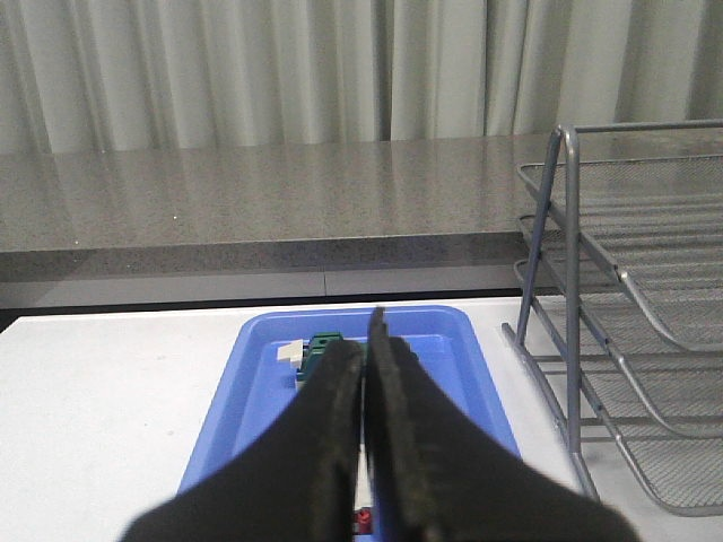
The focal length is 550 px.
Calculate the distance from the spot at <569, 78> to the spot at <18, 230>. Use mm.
1094 mm
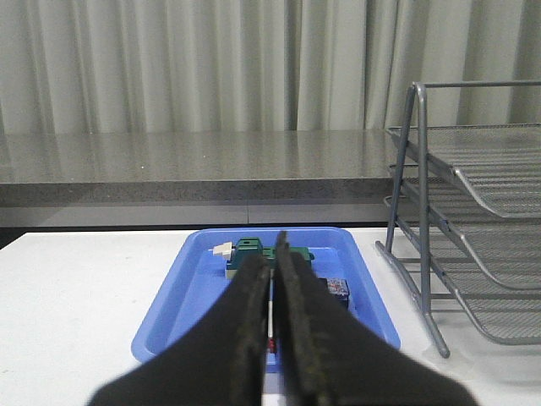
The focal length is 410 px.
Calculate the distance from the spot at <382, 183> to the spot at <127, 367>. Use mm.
503 mm
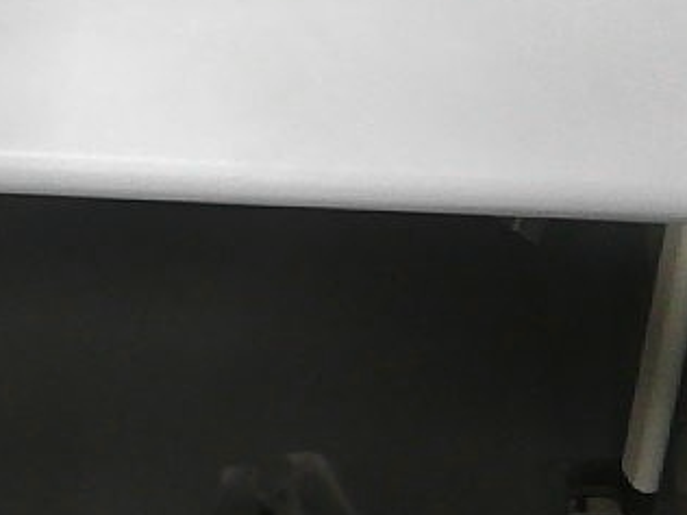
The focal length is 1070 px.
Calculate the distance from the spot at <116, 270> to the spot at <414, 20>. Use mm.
787 mm
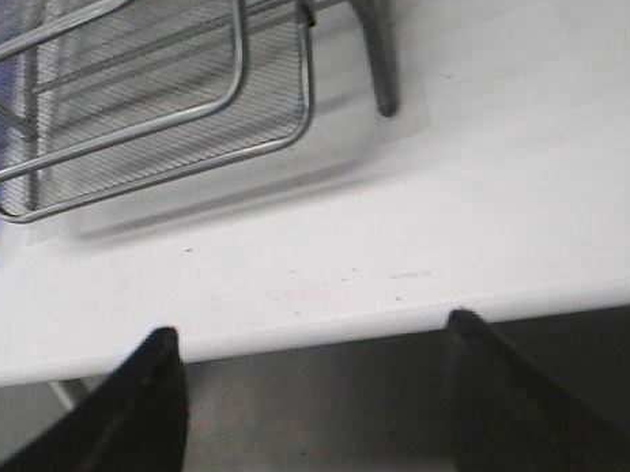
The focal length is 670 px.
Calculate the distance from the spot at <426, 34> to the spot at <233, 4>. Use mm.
134 mm
